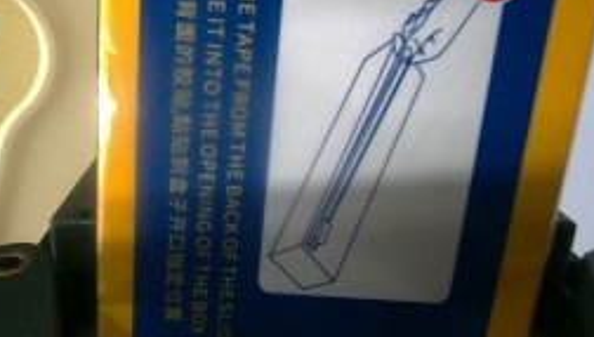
The depth of the surface at <286, 109> is 0.067m.
The camera sees the surface at <194, 100> at a depth of 0.066m.
The photo places the surface at <404, 97> at a depth of 0.069m.
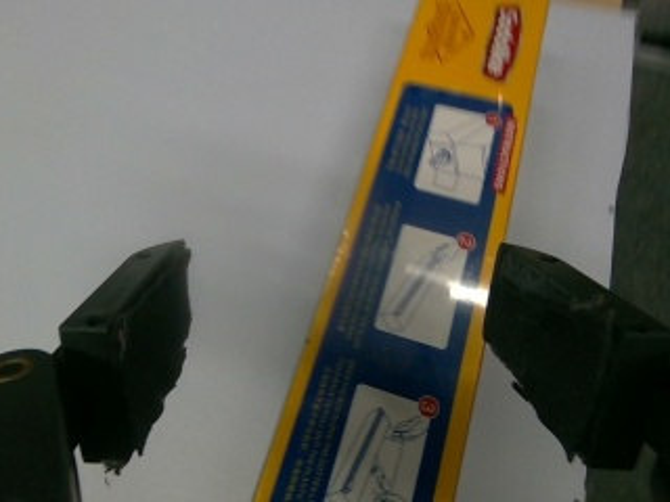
The depth of the surface at <210, 53> is 0.256m.
The camera sees the surface at <120, 208> at a depth of 0.217m.
The photo places the surface at <543, 180> at a depth of 0.234m.
